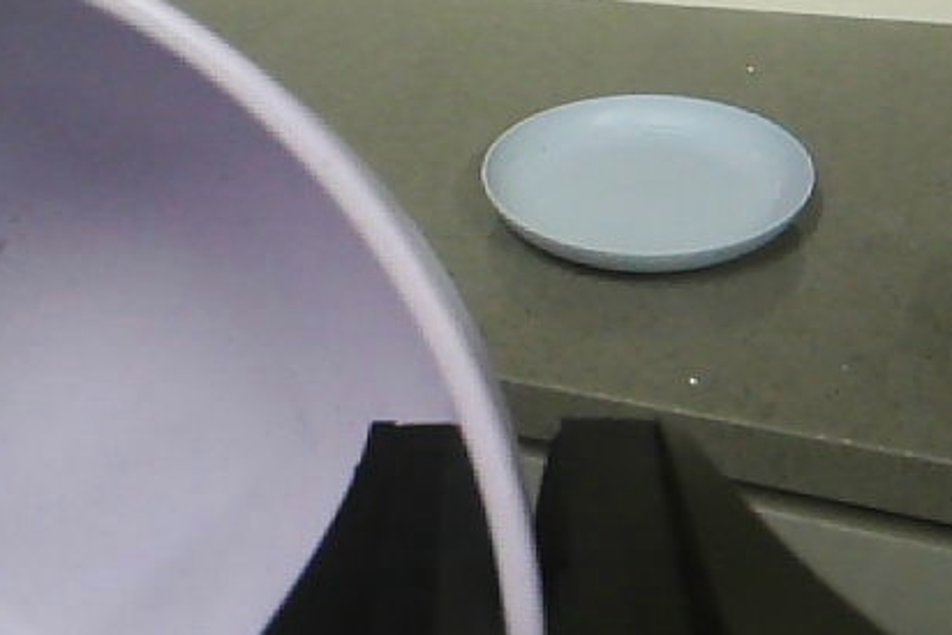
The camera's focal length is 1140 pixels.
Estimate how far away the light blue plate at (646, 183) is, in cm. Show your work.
True size ≈ 21.6 cm
Endpoints: (484, 183), (812, 183)
Apparent size = 812 - 484 = 328 px
Depth = focal length × true size / apparent size = 1140 × 21.6 / 328 = 75.1 cm
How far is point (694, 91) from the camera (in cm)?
93.5
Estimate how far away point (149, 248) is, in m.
0.145
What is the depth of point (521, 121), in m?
0.902
